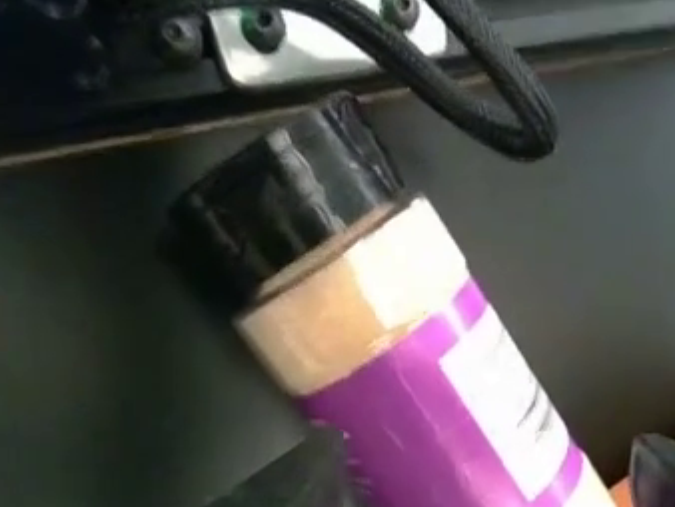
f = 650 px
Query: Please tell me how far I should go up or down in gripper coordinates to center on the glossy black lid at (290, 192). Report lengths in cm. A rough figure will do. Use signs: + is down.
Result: -4
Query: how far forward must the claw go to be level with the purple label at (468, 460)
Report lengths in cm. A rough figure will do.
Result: 2
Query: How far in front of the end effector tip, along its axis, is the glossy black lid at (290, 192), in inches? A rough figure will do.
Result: 1
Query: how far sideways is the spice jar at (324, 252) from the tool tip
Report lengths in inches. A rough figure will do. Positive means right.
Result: -1
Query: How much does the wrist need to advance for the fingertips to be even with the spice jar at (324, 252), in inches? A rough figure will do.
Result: 1
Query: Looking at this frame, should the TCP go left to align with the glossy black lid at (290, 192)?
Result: Yes
